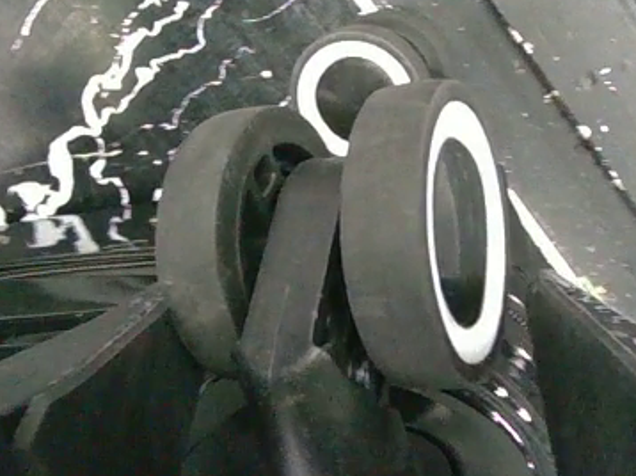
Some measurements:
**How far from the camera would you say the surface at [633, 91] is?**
Roughly 27.2 cm

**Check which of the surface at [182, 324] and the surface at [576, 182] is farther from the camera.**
The surface at [576, 182]

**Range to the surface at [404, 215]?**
Roughly 11.7 cm

